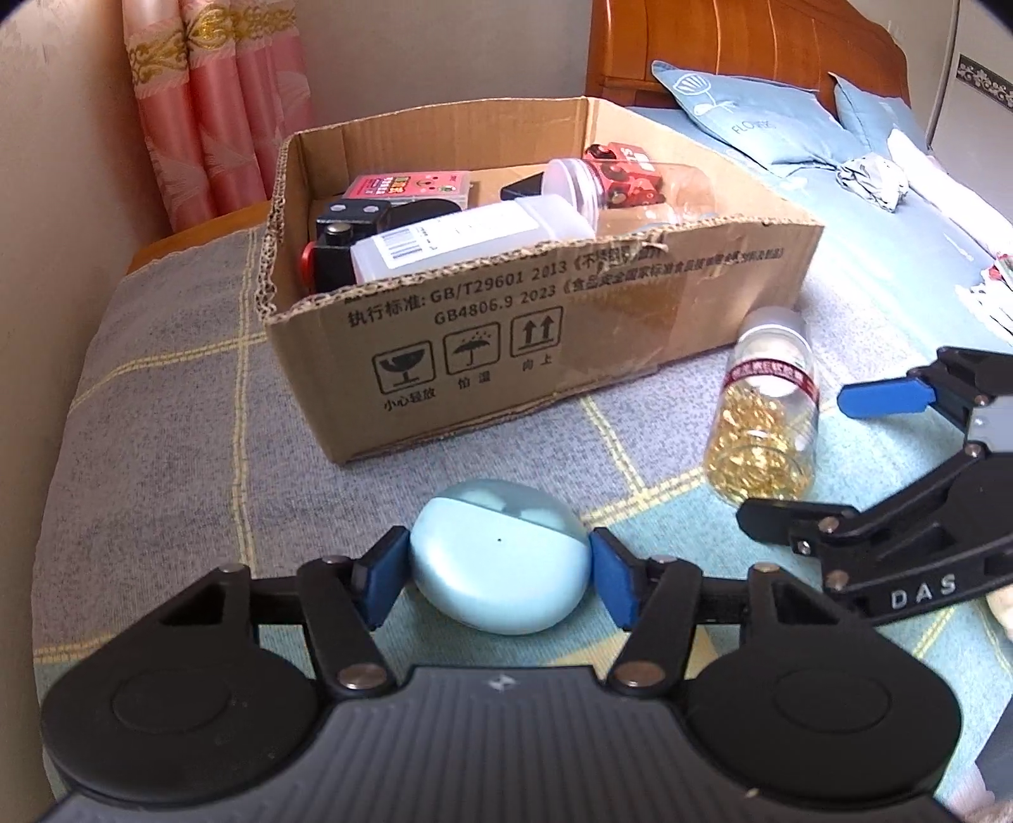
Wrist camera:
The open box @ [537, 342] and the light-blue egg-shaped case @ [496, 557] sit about 0.079 meters from each other.
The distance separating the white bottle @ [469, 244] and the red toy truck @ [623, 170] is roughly 0.190 meters.
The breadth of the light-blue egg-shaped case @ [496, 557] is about 0.053 meters.
